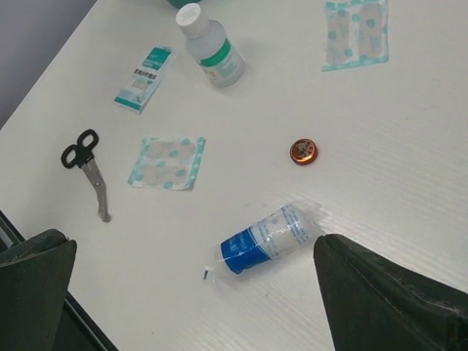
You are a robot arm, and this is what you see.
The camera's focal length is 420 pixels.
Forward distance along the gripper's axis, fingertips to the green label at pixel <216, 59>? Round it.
Approximately 31cm.
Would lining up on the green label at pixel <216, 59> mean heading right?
Yes.
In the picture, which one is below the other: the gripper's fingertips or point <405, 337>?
Point <405, 337>.
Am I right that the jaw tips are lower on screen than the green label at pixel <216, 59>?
Yes.
